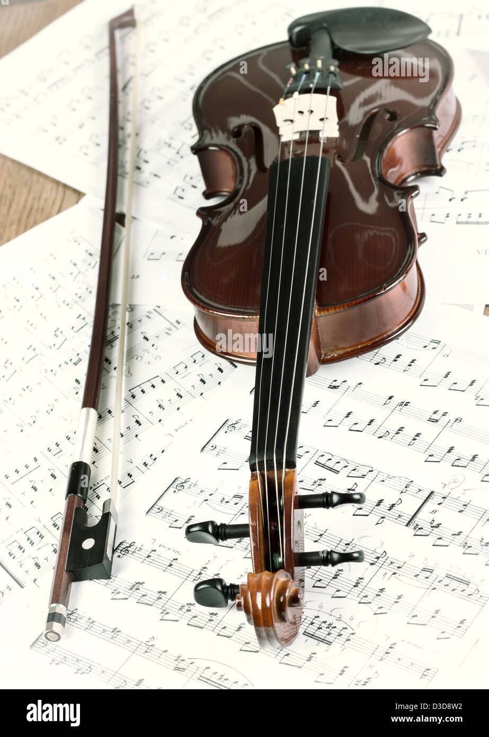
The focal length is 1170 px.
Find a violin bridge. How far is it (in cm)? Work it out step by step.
Location: (307, 115)
Edges: (275, 117), (336, 114)
Span in pixels = √((336 − 275)² + (117 − 114)²) = 61 px
Actual span ≈ 4.6 cm
Depth = focal length × actual span ÷ span in pixels = 1170 × 4.6 ÷ 61 = 88.2 cm
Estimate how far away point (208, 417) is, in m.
0.820
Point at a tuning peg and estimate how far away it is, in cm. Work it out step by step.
Location: (330, 558)
Edges: (298, 559), (364, 556)
Span in pixels = √((364 − 298)² + (559 − 556)²) = 66 px
Actual span ≈ 3.8 cm
Depth = focal length × actual span ÷ span in pixels = 1170 × 3.8 ÷ 66 = 67.4 cm
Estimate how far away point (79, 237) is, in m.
0.964
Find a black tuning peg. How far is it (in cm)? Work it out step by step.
Location: (329, 500)
Edges: (299, 502), (364, 497)
Span in pixels = √((364 − 299)² + (502 − 497)²) = 65 px
Actual span ≈ 3.8 cm
Depth = focal length × actual span ÷ span in pixels = 1170 × 3.8 ÷ 65 = 68.4 cm
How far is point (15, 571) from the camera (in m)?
0.765
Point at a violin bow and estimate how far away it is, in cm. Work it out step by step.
Location: (75, 530)
Edges: (58, 640), (132, 8)
Span in pixels = √((132 − 58)² + (640 − 8)²) = 636 px
Actual span ≈ 41.8 cm
Depth = focal length × actual span ÷ span in pixels = 1170 × 41.8 ÷ 636 = 76.9 cm
